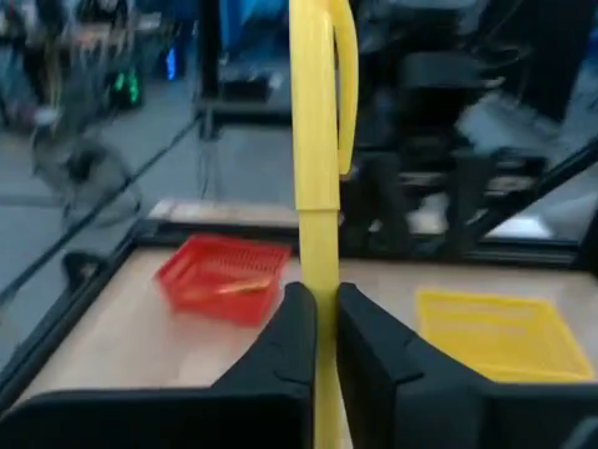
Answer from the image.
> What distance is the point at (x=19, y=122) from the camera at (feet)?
12.1 feet
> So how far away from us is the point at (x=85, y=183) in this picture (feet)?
7.7 feet
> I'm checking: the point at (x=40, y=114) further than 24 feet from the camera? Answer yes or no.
no
